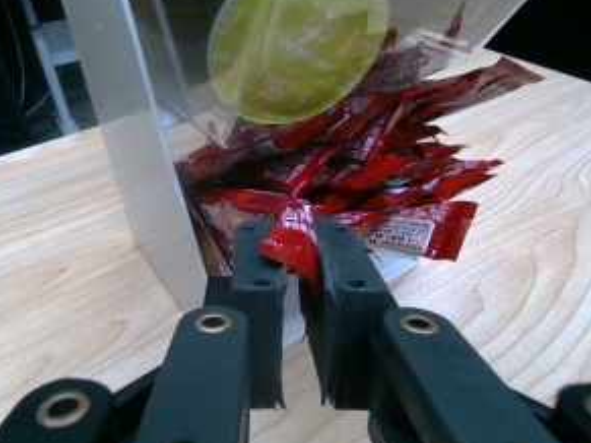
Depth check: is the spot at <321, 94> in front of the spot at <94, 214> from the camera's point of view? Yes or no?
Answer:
Yes
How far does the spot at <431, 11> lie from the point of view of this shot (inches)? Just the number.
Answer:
6
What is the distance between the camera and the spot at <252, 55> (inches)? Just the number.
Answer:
5
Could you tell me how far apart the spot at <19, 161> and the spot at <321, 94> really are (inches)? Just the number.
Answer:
13
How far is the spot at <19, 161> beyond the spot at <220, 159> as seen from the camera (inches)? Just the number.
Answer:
8
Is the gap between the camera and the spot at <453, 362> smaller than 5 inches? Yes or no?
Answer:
Yes
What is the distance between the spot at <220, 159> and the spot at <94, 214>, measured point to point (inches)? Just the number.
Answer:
8
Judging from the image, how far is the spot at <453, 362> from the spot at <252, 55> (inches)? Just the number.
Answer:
3
